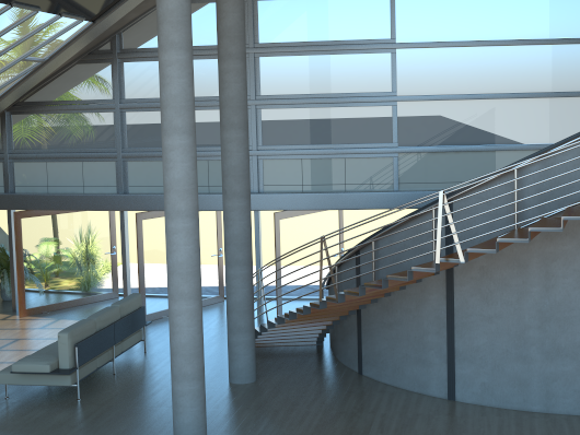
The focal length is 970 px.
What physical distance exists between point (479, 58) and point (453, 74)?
52 centimetres

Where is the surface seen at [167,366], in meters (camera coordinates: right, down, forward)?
(-1.78, 2.19, 14.36)

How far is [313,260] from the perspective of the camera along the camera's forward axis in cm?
1763

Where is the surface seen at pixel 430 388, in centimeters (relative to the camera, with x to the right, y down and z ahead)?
(180, 219, 1242)

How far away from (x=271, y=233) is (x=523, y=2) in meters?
14.7

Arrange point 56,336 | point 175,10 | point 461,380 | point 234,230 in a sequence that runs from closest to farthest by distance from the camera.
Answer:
point 175,10, point 461,380, point 234,230, point 56,336

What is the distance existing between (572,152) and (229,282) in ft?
16.0

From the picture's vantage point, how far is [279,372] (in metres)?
13.8

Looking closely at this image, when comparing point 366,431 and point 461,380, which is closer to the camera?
point 366,431

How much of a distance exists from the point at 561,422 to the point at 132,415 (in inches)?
203

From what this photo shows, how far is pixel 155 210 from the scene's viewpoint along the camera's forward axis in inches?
681

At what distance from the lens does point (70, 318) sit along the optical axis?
59.0 feet

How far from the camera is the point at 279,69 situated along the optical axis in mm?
16773

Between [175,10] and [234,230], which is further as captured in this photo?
[234,230]

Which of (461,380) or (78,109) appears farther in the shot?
(78,109)

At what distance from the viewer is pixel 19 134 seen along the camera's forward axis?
18393 mm

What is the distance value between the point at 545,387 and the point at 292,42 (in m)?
7.80

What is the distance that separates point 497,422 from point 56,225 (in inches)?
407

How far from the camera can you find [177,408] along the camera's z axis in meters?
11.1

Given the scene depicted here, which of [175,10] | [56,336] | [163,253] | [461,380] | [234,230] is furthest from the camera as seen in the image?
[163,253]

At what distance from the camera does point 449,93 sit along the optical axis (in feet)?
53.8

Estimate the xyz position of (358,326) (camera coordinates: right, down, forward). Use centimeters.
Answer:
(96, 152, 1352)

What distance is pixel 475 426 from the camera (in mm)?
11190
